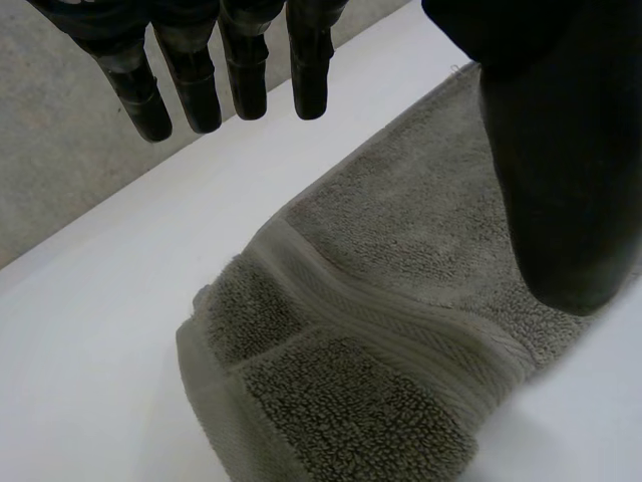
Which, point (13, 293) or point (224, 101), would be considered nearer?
point (13, 293)

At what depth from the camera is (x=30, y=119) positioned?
1.828 feet

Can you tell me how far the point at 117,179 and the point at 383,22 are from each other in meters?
0.560

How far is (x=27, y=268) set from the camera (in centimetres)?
54.6

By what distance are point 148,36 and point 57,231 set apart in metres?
0.335

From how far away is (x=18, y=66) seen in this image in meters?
0.531

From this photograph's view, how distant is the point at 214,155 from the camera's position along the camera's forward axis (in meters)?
0.569

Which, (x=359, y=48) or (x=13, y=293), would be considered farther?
(x=359, y=48)

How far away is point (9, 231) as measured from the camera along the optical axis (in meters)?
0.592

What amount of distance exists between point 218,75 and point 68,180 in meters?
0.289

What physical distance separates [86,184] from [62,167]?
0.131 feet

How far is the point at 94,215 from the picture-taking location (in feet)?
1.967

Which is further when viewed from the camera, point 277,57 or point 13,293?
point 277,57

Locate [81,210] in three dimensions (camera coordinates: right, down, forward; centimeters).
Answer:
(-38.6, -5.5, 62.8)

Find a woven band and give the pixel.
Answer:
(401, 321)

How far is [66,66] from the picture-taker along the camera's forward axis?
1.822 feet

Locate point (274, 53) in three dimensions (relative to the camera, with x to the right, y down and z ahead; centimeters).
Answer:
(-8.4, -33.5, 68.9)

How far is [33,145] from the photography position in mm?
569
